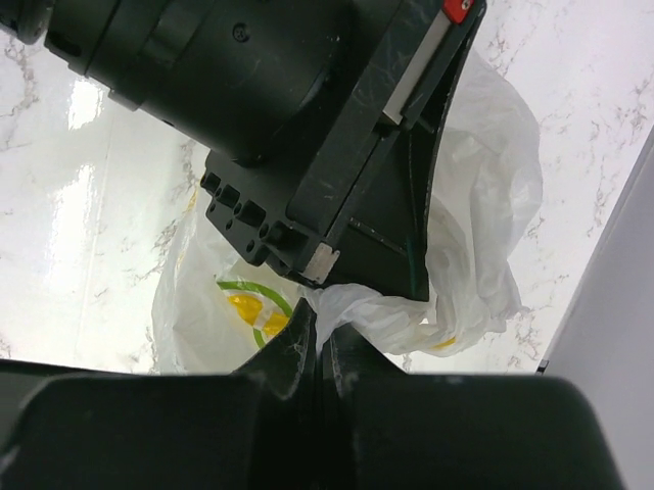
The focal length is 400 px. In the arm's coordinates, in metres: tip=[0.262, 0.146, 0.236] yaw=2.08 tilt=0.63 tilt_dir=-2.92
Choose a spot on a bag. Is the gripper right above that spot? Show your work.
Bag: pixel (486, 193)
Spot straight below the gripper: (271, 204)
Error right in the picture: about 0.071 m
Error up in the picture: about 0.036 m
Picture right, in the arm's axes = (cos(yaw), sin(yaw)) = (cos(2.08), sin(2.08)) = (-0.487, 0.873)
Picture up, in the arm's axes = (-sin(yaw), cos(yaw)) = (-0.873, -0.487)
Move = error right * picture right + error up * picture up = 0.071 * (-0.487, 0.873) + 0.036 * (-0.873, -0.487) = (-0.066, 0.044) m
New position = tip + move = (0.262, 0.146) + (-0.066, 0.044) = (0.196, 0.190) m
Length of the move = sqrt((-0.066)^2 + 0.044^2) = 0.079 m
Lined up (within 0.02 m)? 0.079 >= 0.02, so no
